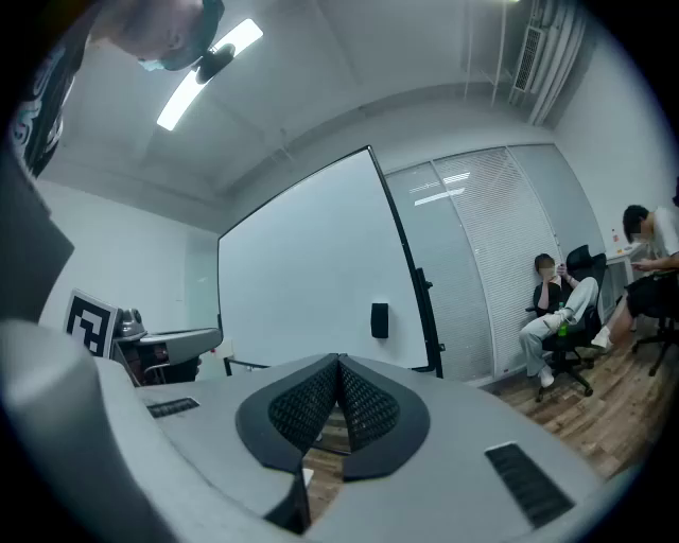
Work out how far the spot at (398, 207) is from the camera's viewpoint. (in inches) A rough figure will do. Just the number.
61
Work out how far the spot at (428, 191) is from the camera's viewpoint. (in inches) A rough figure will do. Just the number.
57
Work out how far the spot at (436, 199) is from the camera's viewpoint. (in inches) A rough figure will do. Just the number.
56
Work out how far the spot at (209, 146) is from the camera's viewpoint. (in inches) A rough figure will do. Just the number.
58
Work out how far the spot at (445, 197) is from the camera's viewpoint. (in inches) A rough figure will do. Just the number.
54
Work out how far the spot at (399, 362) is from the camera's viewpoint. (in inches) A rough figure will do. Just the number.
18
